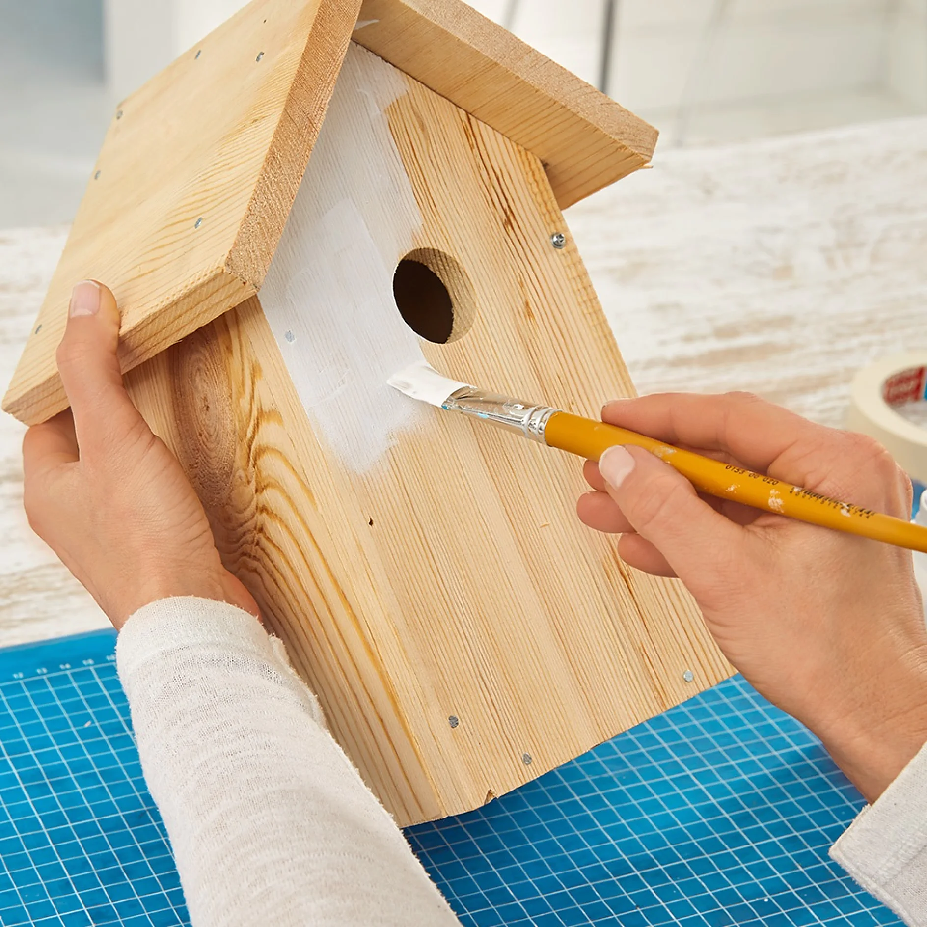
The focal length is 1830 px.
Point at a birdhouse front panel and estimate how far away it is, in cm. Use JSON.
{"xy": [416, 488], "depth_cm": 63.7}
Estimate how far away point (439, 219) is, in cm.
66.6
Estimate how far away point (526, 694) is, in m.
0.644
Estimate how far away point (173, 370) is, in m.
0.671
